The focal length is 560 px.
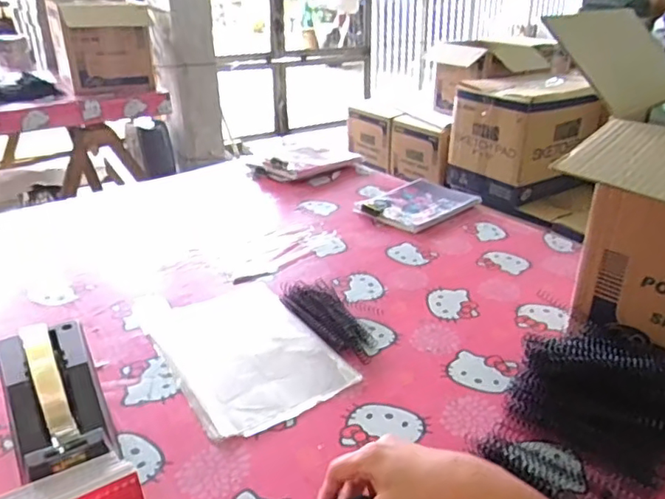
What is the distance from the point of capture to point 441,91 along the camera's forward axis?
2.423m

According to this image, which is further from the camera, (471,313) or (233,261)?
(233,261)

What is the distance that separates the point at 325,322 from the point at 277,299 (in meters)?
0.111

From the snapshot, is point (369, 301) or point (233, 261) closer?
point (369, 301)

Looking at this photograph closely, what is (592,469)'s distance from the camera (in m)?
0.526

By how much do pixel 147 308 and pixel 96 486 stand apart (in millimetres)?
375

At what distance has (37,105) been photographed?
1.833 meters

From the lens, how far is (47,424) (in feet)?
1.606

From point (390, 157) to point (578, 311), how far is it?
1.869 meters

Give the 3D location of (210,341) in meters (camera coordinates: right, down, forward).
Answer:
(-0.155, 0.118, 0.735)

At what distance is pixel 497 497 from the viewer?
37.6cm

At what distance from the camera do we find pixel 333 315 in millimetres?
747

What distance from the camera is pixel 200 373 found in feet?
2.200

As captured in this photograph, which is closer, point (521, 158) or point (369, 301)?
point (369, 301)

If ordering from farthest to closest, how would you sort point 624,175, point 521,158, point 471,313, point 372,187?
point 521,158
point 372,187
point 471,313
point 624,175

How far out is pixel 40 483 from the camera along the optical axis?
0.442 meters

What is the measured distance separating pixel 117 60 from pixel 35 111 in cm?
33.9

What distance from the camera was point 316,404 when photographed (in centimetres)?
62.2

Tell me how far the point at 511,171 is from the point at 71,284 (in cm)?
151.6

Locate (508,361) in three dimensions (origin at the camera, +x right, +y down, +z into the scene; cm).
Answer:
(21.6, 13.7, 68.1)

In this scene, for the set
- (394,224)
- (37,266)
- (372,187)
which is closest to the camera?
(37,266)

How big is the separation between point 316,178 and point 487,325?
0.606 metres

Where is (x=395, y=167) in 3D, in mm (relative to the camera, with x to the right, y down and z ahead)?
(282, -364, 2483)
